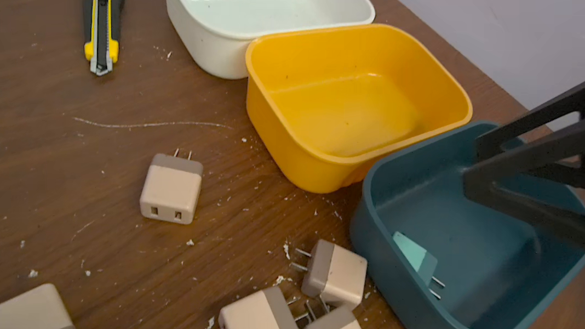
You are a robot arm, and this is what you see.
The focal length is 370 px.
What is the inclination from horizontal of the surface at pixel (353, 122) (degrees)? 1
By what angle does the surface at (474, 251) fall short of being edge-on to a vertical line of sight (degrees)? 89
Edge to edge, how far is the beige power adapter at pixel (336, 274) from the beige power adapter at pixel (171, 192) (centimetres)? 9.9
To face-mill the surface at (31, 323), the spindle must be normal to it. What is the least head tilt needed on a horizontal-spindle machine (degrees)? 89
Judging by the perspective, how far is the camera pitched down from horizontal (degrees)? 48
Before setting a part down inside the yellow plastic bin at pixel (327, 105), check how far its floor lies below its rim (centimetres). 6.1
